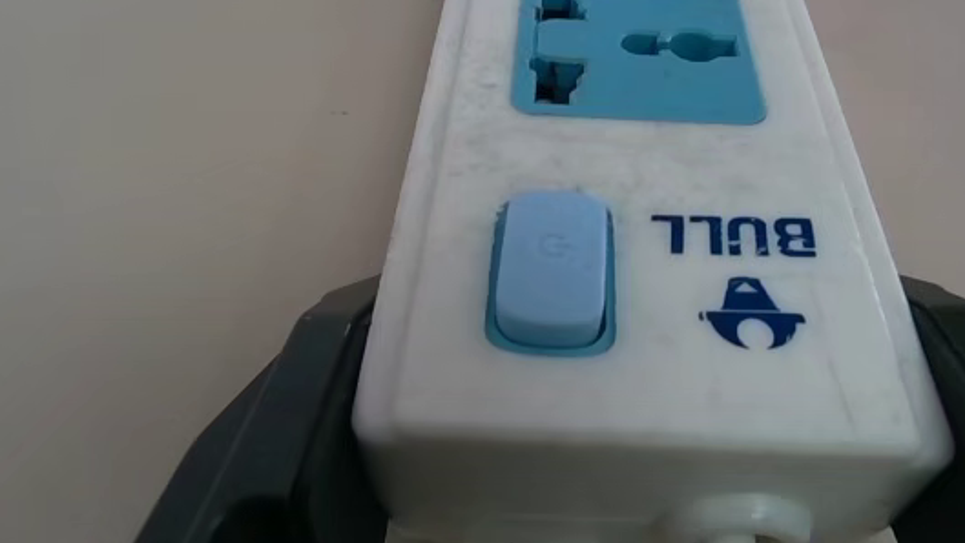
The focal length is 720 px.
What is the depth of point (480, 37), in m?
0.102
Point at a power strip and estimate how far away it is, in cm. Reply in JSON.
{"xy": [643, 341], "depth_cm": 6.9}
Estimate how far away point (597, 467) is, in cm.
6.6
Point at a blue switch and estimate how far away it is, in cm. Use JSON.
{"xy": [553, 259], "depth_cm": 7.2}
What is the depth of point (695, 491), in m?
0.068
